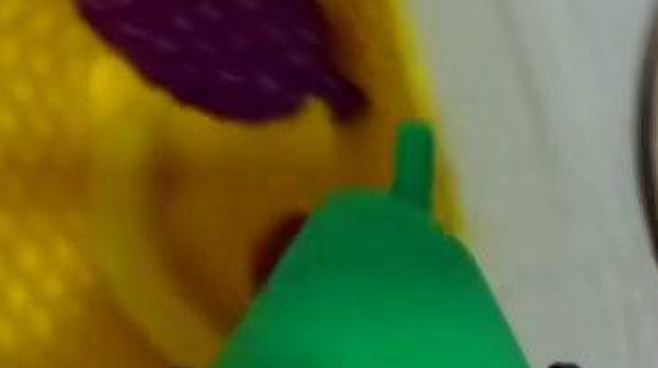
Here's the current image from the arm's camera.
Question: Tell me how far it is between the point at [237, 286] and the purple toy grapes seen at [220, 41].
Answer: 116 mm.

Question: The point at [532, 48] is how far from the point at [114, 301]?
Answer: 228 mm.

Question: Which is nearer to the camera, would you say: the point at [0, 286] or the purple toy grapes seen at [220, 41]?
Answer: The point at [0, 286].

